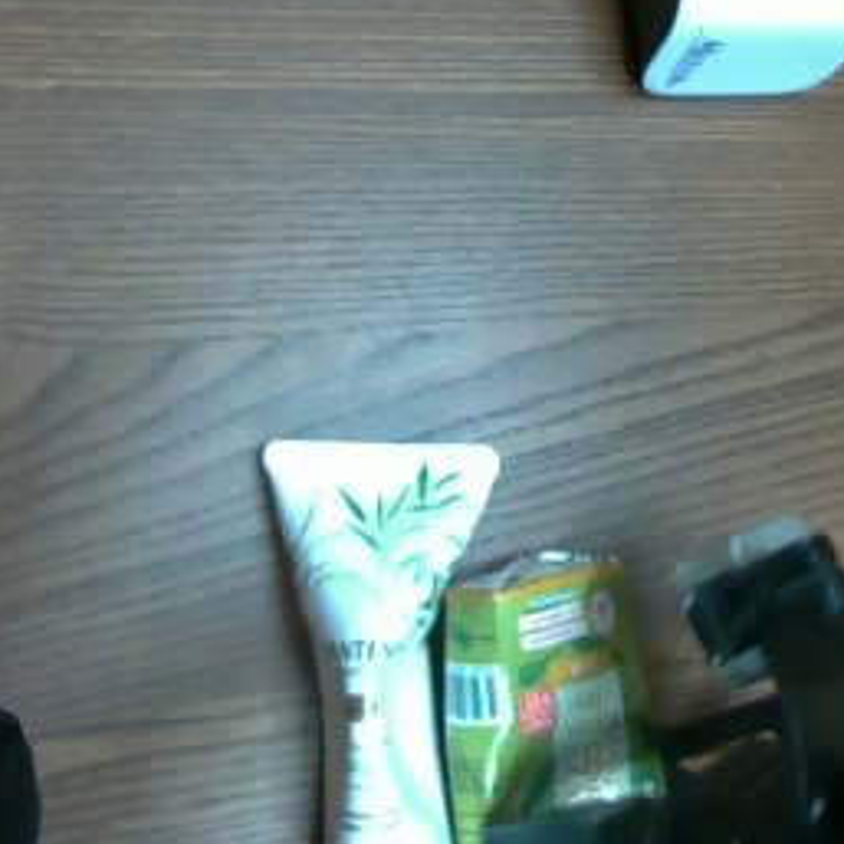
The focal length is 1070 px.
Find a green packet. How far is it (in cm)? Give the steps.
Location: (546, 671)
Opposite edges: (451, 774), (650, 753)
Span in pixels = √((650 − 451)² + (774 − 753)²) = 200 px
True span ≈ 6.9 cm
Distance from the camera = focal length × true span ÷ span in pixels = 1070 × 6.9 ÷ 200 = 36.9 cm
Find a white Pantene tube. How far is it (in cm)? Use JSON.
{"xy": [379, 504], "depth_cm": 35.9}
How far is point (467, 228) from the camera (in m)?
0.40
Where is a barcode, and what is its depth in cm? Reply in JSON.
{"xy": [474, 681], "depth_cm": 35.4}
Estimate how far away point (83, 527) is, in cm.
34.1
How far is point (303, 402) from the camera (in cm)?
37.0
